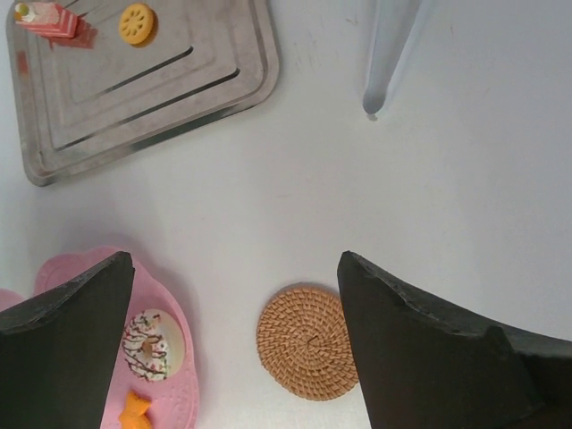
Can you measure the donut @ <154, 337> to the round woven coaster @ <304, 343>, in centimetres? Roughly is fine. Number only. 14
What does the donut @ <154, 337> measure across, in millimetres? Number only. 66
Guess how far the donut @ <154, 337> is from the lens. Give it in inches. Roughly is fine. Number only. 14
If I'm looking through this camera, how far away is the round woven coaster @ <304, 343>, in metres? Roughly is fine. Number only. 0.34
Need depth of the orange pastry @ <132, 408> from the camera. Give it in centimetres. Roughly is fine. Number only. 40
